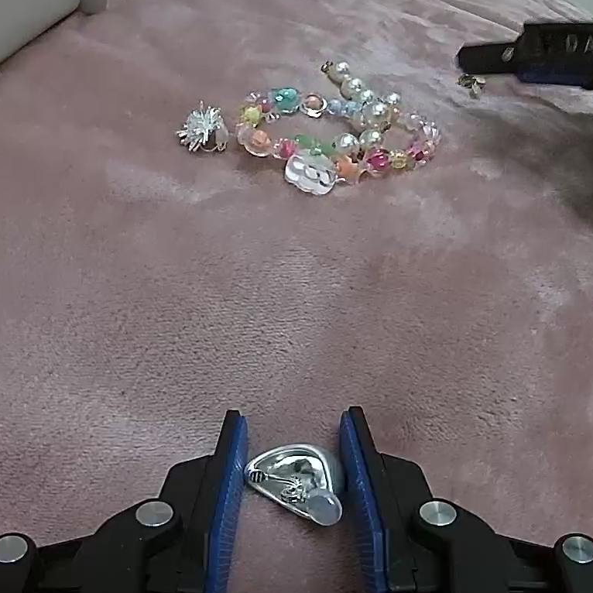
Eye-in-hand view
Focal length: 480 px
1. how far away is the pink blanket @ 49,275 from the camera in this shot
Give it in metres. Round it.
0.13 m.
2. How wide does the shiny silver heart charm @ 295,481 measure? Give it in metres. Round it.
0.02 m.
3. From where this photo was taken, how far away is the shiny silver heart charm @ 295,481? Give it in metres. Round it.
0.10 m.
